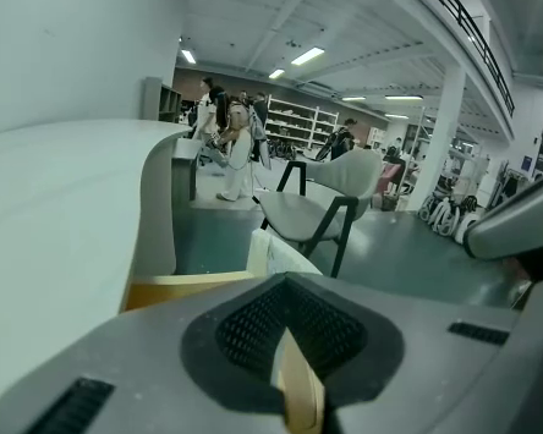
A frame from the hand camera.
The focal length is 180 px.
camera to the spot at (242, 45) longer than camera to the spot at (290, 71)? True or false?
false
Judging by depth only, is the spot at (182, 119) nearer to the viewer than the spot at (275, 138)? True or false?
true
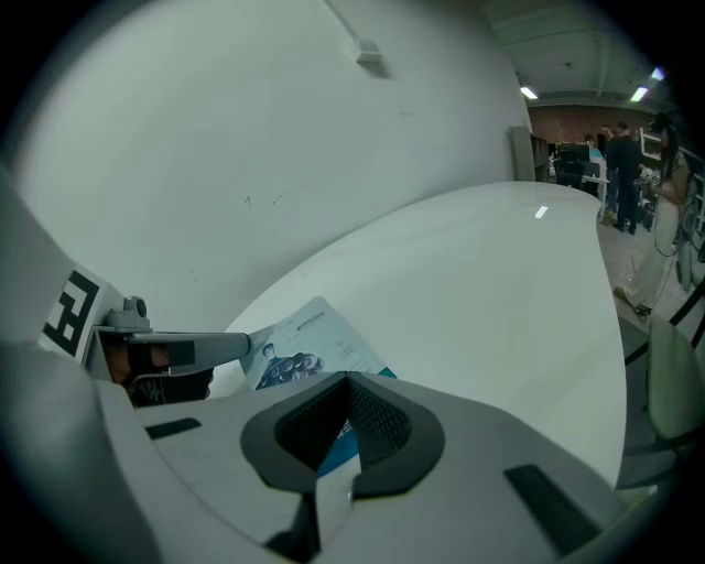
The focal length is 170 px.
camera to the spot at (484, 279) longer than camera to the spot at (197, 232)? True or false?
false
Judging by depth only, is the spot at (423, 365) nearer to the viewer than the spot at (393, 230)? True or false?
true
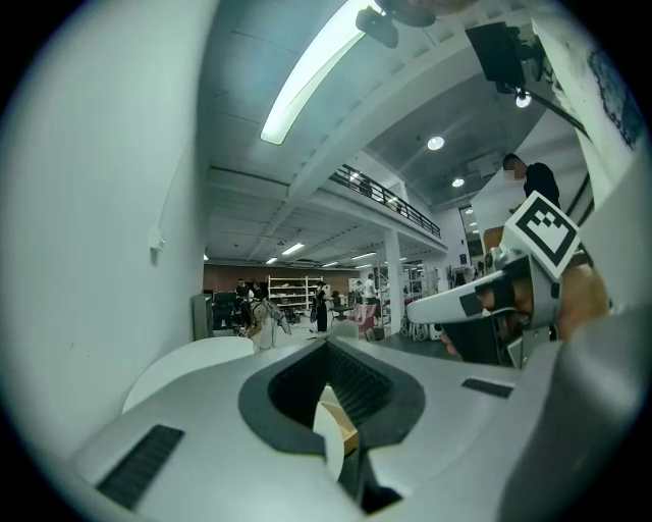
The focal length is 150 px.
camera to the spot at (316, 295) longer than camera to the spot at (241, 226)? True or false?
true
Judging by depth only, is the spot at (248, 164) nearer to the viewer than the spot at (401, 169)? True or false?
true
